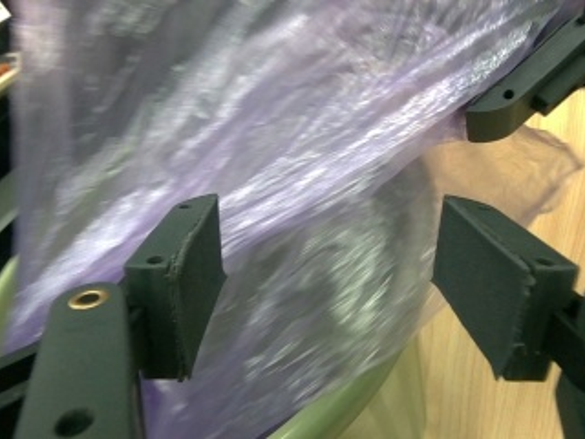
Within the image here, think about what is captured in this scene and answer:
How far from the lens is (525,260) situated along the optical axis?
2.69 inches

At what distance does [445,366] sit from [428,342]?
2.2cm

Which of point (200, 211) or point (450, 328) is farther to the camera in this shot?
point (450, 328)

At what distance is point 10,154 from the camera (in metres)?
1.818

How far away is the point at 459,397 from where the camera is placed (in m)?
0.272

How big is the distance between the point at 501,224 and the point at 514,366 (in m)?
0.029

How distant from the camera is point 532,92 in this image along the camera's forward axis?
0.124 metres

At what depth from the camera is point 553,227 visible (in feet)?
1.095

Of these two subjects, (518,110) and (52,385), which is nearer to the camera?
(52,385)

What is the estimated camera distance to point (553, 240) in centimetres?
32.6

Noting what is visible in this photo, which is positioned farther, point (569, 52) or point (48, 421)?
point (569, 52)

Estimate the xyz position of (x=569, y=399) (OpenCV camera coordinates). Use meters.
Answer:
(0.044, 0.029, 0.062)

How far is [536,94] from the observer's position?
0.125 m

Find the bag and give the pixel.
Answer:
[276,156]

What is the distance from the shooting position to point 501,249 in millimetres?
74

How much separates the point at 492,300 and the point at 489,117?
73 millimetres

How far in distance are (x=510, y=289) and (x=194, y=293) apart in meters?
0.061

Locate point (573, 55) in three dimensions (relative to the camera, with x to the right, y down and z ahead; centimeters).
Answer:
(8.8, -5.2, 12.3)
